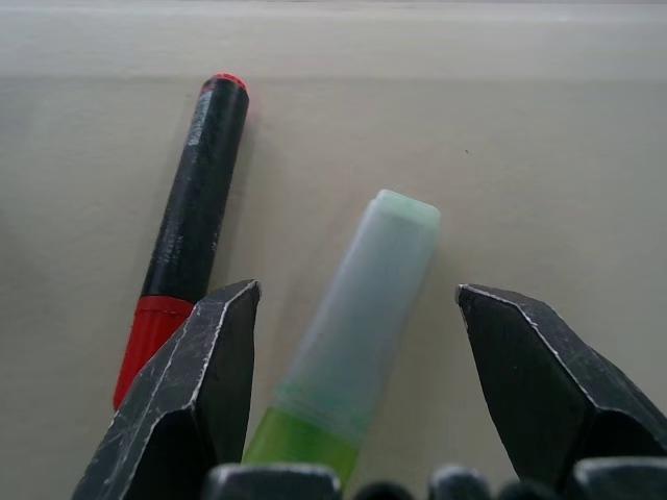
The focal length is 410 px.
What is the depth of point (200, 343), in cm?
6.7
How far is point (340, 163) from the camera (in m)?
0.144
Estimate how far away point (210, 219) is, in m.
0.122
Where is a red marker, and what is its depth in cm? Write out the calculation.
Location: (183, 252)
Opposite edges: (158, 237), (214, 254)
Size in pixels = sqrt((214 - 158)^2 + (254 - 237)^2) = 59 px
Physical size: about 1.6 cm
Depth = focal length * physical size / size in pixels = 410 * 1.6 / 59 = 11.1 cm
